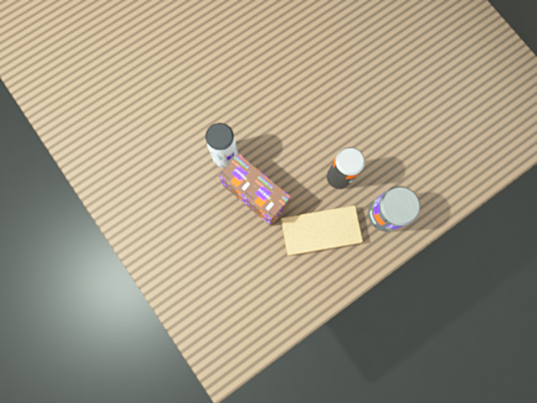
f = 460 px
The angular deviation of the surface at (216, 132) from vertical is 90 deg.
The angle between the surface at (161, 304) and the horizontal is 0 deg.
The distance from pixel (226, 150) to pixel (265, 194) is 10.9 cm.
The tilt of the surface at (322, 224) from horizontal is 0 deg.
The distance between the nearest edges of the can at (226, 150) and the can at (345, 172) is 19.0 cm.
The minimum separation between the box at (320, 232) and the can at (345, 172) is 4.2 cm.
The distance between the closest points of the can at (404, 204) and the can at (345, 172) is 5.9 cm.
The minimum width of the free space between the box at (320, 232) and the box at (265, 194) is 0.9 cm.
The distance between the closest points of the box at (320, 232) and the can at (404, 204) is 2.8 cm.
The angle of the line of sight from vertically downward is 10 deg.
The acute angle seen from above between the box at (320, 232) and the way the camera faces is 77 deg.
